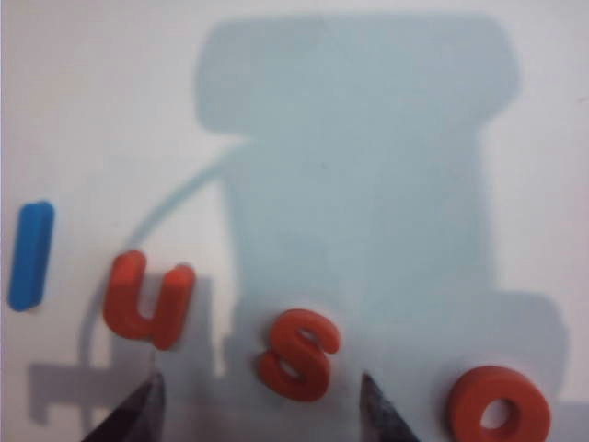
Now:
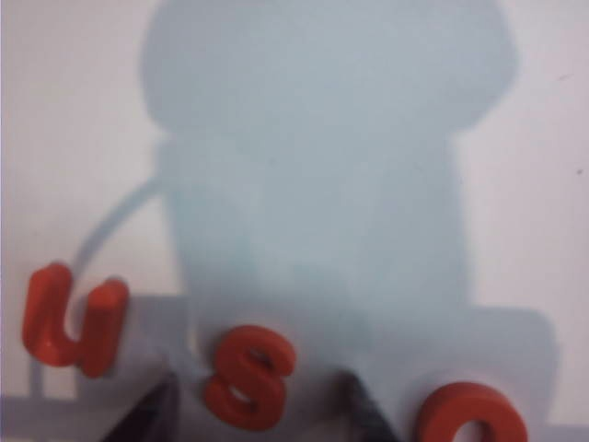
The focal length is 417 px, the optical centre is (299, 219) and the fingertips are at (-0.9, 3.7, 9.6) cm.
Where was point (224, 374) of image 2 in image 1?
[277, 350]
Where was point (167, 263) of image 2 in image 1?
[227, 252]
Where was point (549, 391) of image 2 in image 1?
[564, 371]
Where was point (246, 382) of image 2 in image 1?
[295, 358]
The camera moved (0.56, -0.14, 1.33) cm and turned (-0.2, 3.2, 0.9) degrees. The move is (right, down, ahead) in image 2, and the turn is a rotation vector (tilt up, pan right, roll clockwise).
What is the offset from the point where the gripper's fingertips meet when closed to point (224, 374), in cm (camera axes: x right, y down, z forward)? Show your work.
Same point in image 1: (277, 350)
Lens distortion: small
Without the rotation = (277, 350) rotated by (0.2, -3.2, -0.9) degrees = (256, 349)
Shift in x = 256 − 224 = 32 px
Pixels from centre = 256 − 299 = -43 px
Depth = (focal length × move right − pixels from centre × move ahead) / shift = (417 × 0.56 − (-43) × 1.33) / 32 = (233.52 − (-57.19)) / 32 = 290.71 / 32 = 9.1 cm
Right of the camera = (x − centre x) × depth / focal length = (224 − 299) × 9.1 / 417 = -1.6 cm
Down from the camera = (y − centre y) × depth / focal length = (374 − 219) × 9.1 / 417 = 3.4 cm
Offset = (right, down, depth) − fingertips = (-1.6, 3.4, 9.1) − (-0.9, 3.7, 9.6) = (-0.7, -0.3, -0.5) cm
Between the fingers? yes
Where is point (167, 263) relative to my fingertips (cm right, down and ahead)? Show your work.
Same point in image 1: (227, 252)
Lens distortion: small
Without the rotation = (227, 252) rotated by (0.2, -3.2, -0.9) degrees = (203, 252)
Shift in x = 203 − 167 = 36 px
Pixels from centre = 203 − 299 = -96 px
Depth = (focal length × move right − pixels from centre × move ahead) / shift = (417 × 0.56 − (-96) × 1.33) / 36 = (233.52 − (-127.68)) / 36 = 361.2 / 36 = 10.0 cm
Right of the camera = (x − centre x) × depth / focal length = (167 − 299) × 10.0 / 417 = -3.2 cm
Down from the camera = (y − centre y) × depth / focal length = (263 − 219) × 10.0 / 417 = 1.1 cm
Offset = (right, down, depth) − fingertips = (-3.2, 1.1, 10.0) − (-0.9, 3.7, 9.6) = (-2.3, -2.6, 0.4) cm
Between the fingers? no
